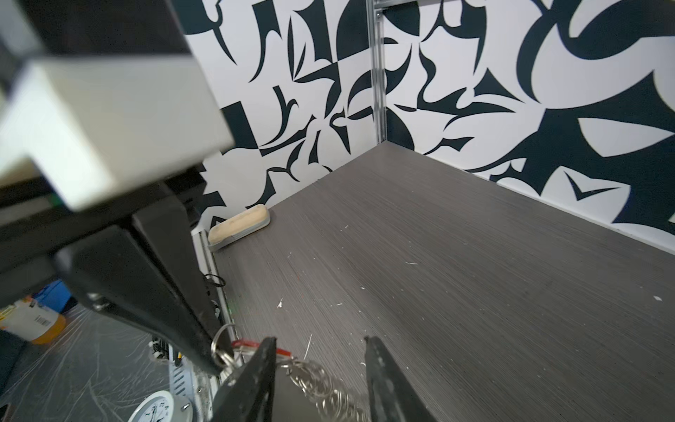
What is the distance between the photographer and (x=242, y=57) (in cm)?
61.2

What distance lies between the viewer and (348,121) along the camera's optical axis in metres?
0.86

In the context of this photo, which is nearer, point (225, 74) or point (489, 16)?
point (489, 16)

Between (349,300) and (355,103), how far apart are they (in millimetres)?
652

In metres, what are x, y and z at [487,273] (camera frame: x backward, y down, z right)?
(-0.452, 0.108, 0.318)

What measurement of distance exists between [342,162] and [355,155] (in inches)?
2.58

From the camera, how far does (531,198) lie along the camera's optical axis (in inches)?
22.03

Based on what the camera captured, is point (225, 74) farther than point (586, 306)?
Yes

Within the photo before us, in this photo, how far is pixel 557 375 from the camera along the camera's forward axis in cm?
32.8

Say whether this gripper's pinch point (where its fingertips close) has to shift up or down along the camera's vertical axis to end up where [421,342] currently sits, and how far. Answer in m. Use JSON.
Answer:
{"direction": "down", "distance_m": 0.151}

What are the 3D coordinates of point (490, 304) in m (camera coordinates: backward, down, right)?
(-0.412, 0.148, 0.295)

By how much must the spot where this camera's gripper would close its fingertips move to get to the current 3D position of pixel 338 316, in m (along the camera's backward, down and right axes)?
(-0.362, 0.136, 0.032)

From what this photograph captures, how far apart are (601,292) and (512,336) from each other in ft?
0.56

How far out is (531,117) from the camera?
1.713 ft

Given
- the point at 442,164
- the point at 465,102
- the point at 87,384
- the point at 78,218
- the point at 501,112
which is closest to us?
the point at 78,218

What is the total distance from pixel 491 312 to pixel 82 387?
2.565ft

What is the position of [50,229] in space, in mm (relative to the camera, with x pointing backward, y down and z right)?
(-82, 5, -95)

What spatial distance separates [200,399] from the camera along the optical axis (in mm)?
401

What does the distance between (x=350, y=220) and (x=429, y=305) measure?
10.96 inches

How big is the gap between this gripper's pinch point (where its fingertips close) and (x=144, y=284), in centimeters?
7.5

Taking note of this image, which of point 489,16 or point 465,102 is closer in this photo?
point 489,16

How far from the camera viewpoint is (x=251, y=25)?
1.937 ft

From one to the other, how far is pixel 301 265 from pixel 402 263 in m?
0.23

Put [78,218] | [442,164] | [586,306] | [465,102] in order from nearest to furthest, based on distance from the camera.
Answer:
[78,218]
[586,306]
[465,102]
[442,164]

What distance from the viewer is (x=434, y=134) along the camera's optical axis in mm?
750

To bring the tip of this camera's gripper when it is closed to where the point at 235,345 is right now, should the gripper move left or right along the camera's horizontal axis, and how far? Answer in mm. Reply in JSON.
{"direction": "left", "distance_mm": 45}

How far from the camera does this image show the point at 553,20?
0.43m
